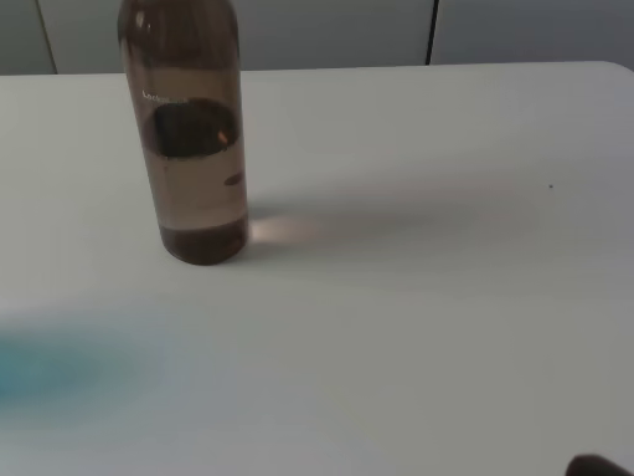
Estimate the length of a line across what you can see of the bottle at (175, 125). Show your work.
True size: about 5.3 cm
Edge pixels: (139, 127), (241, 122)
Size in pixels = sqrt((241 - 139)^2 + (127 - 122)^2) = 102 px
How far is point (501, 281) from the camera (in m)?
0.439
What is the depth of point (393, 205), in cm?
49.1
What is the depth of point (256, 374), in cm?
39.4
